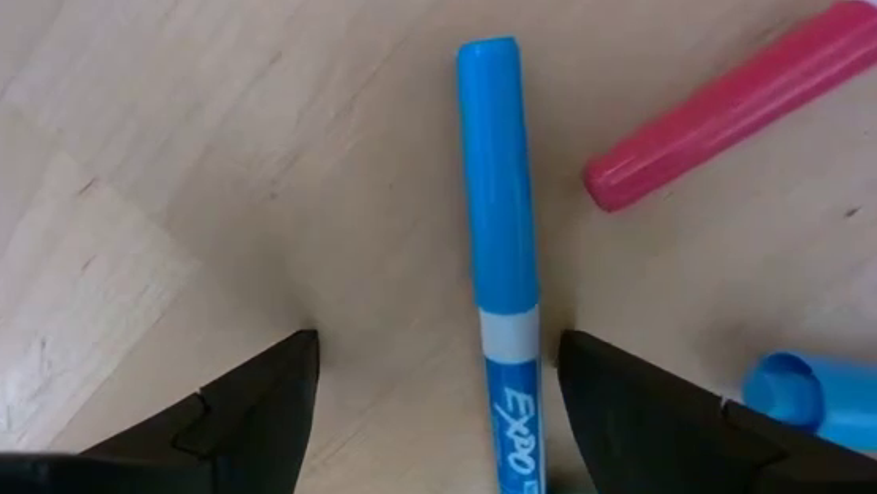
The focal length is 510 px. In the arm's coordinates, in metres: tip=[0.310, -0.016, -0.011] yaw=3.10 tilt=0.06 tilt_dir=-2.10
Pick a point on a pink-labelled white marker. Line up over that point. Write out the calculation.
Pink-labelled white marker: pixel (822, 54)
Spot straight below the gripper: (421, 354)
Offset right in the picture: about 0.059 m
Offset up in the picture: about 0.058 m
Picture right, in the arm's axes = (cos(yaw), sin(yaw)) = (cos(3.10), sin(3.10)) = (-0.999, 0.042)
Picture up, in the arm's axes = (-sin(yaw), cos(yaw)) = (-0.042, -0.999)
Move = offset right * picture right + offset up * picture up = 0.059 * (-0.999, 0.042) + 0.058 * (-0.042, -0.999) = (-0.061, -0.055) m
Target = tip + move = (0.310, -0.016) + (-0.061, -0.055) = (0.249, -0.071) m
Length of the move = sqrt((-0.061)^2 + (-0.055)^2) = 0.082 m
Lined up already (within 0.02 m)? 0.082 >= 0.02, so no
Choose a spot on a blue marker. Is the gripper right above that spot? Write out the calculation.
Blue marker: pixel (494, 148)
Spot straight below the gripper: (421, 354)
Offset right in the picture: about 0.009 m
Offset up in the picture: about 0.044 m
Picture right, in the arm's axes = (cos(yaw), sin(yaw)) = (cos(3.10), sin(3.10)) = (-0.999, 0.042)
Picture up, in the arm's axes = (-sin(yaw), cos(yaw)) = (-0.042, -0.999)
Move = offset right * picture right + offset up * picture up = 0.009 * (-0.999, 0.042) + 0.044 * (-0.042, -0.999) = (-0.011, -0.044) m
Target = tip + move = (0.310, -0.016) + (-0.011, -0.044) = (0.299, -0.060) m
Length of the move = sqrt((-0.011)^2 + (-0.044)^2) = 0.045 m
Lined up (within 0.02 m)? 0.045 >= 0.02, so no
